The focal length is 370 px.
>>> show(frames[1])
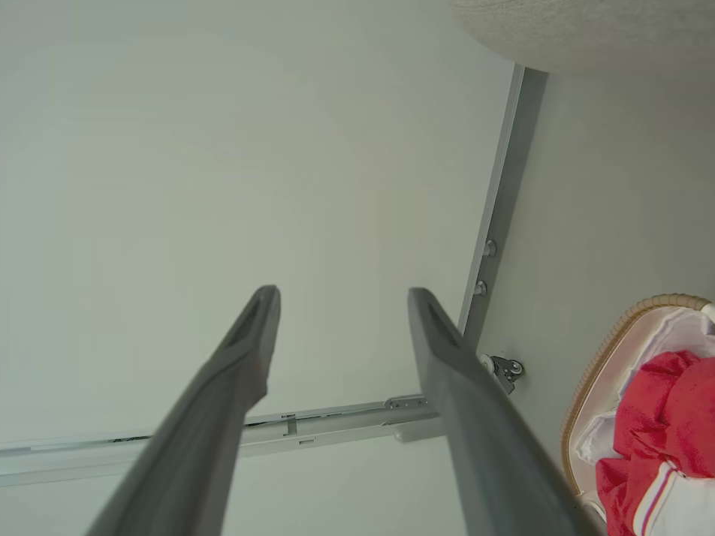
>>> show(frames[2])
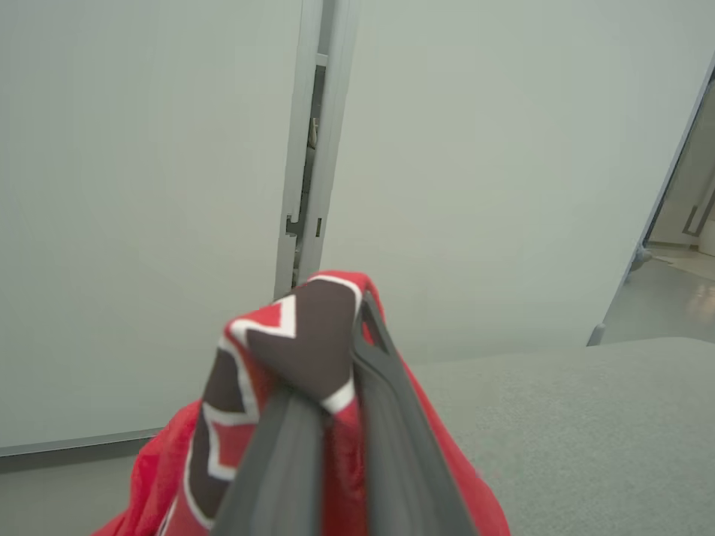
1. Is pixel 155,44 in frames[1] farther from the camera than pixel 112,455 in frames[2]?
no
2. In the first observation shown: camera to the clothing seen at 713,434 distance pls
30.2 centimetres
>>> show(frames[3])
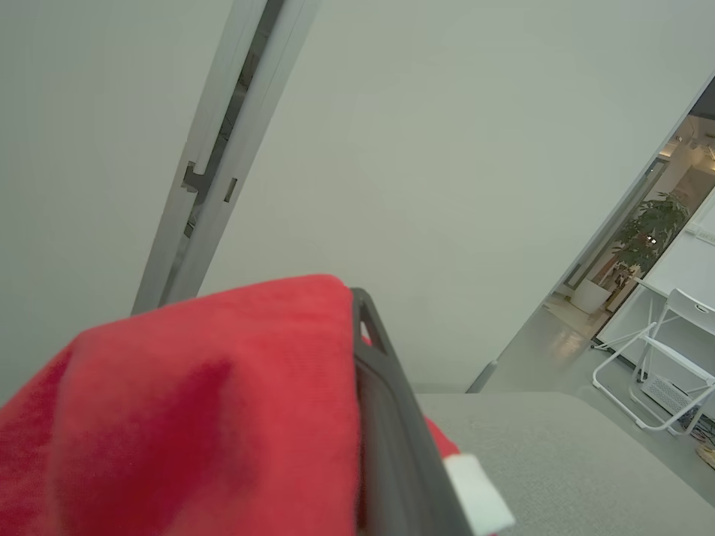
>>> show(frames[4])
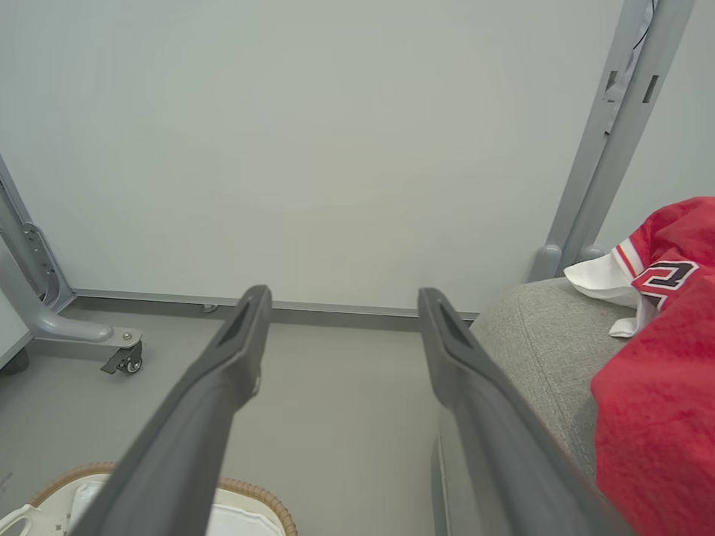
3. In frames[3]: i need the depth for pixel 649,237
335.6 centimetres
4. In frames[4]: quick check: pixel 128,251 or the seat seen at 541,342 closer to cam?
the seat seen at 541,342
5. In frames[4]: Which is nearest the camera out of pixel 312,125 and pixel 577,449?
pixel 577,449
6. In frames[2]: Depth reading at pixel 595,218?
91.3 centimetres
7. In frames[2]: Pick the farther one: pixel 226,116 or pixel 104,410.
pixel 104,410
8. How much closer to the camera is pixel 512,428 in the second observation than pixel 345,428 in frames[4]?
18.4 centimetres
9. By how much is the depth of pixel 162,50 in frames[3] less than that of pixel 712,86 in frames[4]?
12.3 centimetres
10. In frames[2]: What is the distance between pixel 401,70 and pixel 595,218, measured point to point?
62.1 centimetres
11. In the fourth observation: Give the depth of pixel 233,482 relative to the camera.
38.4 centimetres
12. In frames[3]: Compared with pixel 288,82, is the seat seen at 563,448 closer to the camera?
no
